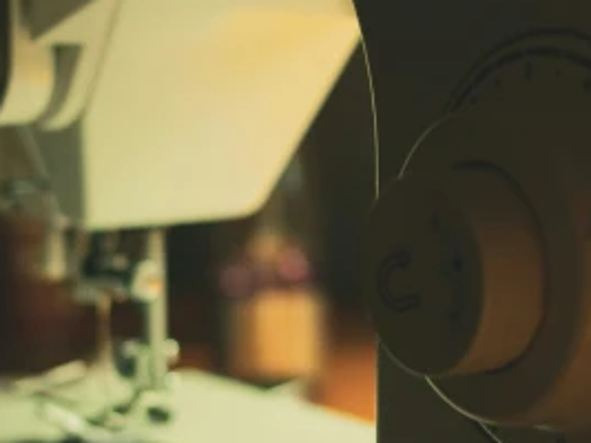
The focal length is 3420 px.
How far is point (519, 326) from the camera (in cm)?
57.6
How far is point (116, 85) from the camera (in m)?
0.763
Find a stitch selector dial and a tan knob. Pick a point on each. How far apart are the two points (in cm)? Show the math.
Stitch selector dial: at (550, 262), depth ≈ 57.7 cm
Tan knob: at (454, 271), depth ≈ 58.0 cm
Offset across the image ≈ 1.6 cm
Depth offset = 58.0 − 57.7 = 0.3 cm
Distance = √(offset across the image² + depth offset²) = √(1.6² + 0.3²) = 1.6 cm
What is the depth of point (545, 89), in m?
0.594
